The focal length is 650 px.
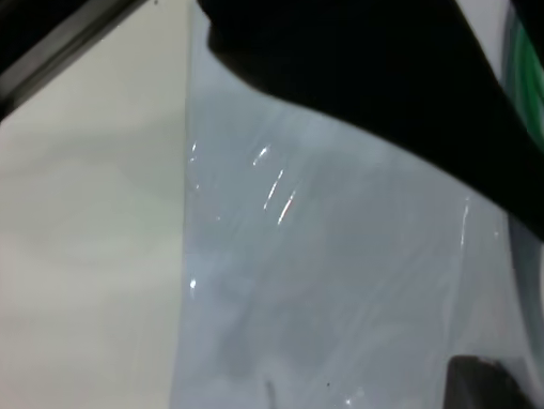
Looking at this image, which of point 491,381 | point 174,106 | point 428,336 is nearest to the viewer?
point 491,381

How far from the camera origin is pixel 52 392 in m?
0.289

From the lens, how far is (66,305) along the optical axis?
0.305 m

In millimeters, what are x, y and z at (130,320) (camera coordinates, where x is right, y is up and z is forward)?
(-65, -54, 296)

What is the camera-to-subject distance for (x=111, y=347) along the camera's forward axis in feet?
0.959

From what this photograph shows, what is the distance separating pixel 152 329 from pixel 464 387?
204mm

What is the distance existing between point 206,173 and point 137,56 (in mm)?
90

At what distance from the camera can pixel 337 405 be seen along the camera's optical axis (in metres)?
0.265

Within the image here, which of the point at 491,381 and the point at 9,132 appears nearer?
the point at 491,381

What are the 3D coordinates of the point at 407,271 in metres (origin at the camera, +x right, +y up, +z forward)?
(0.058, -0.029, 0.283)

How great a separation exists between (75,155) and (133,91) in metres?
0.047

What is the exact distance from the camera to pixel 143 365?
0.287 m

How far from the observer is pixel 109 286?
1.003 feet

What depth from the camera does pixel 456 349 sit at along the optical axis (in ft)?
0.893

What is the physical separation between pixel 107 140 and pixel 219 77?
0.069 m

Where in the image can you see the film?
(339,315)

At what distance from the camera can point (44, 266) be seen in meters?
0.317
